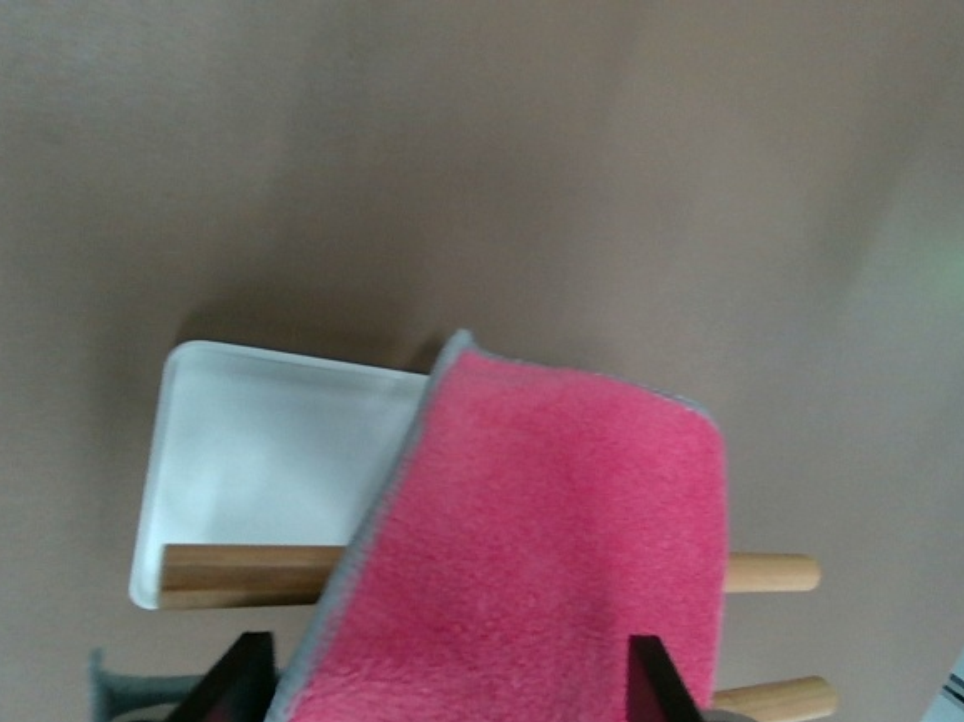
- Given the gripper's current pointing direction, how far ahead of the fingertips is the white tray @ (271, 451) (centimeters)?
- 8 cm more.
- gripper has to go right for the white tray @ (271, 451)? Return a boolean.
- False
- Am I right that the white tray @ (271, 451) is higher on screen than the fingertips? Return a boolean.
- True.
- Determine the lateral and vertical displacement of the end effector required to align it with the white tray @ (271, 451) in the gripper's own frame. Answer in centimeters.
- You'd move 7 cm left and 4 cm up.
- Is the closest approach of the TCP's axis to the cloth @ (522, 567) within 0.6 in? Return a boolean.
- False
